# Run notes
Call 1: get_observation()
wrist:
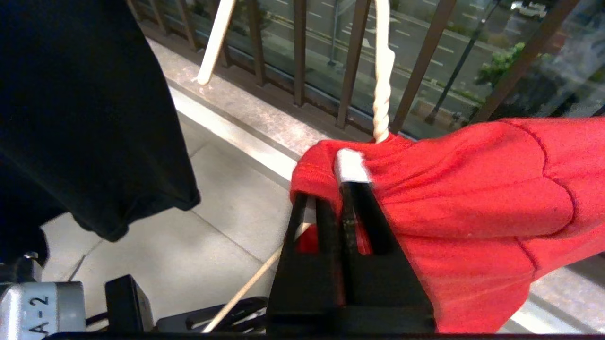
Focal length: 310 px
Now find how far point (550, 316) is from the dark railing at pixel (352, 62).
Estimated: 66.6cm.
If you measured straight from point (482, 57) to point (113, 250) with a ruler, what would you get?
Just about 108.5cm.
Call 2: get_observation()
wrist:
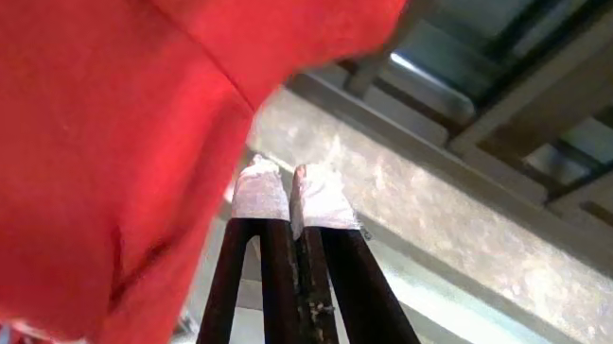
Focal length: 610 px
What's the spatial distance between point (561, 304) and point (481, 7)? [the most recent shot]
It's about 35.9cm.
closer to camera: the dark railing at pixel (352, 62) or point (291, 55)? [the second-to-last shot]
Should be the dark railing at pixel (352, 62).
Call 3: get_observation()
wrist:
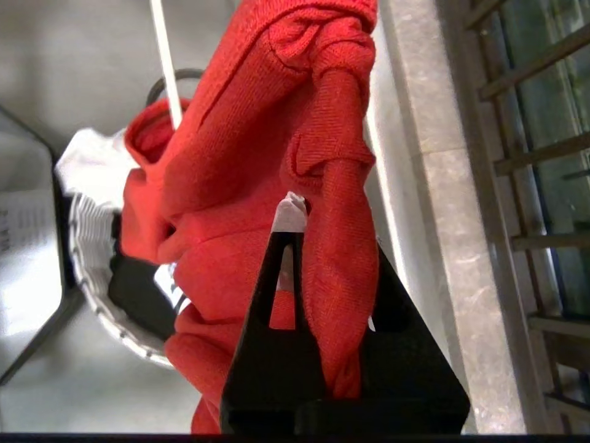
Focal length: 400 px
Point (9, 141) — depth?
That's 59.5cm.
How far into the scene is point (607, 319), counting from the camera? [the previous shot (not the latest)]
About 75.9cm from the camera.
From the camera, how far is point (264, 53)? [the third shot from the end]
79.9cm.
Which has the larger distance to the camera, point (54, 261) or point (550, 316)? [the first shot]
The farther one is point (54, 261).
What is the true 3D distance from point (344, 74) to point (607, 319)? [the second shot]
About 42.9cm.
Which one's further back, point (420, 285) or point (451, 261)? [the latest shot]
Probably point (420, 285).
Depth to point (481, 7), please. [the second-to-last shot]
The camera is 66.9cm from point (481, 7).
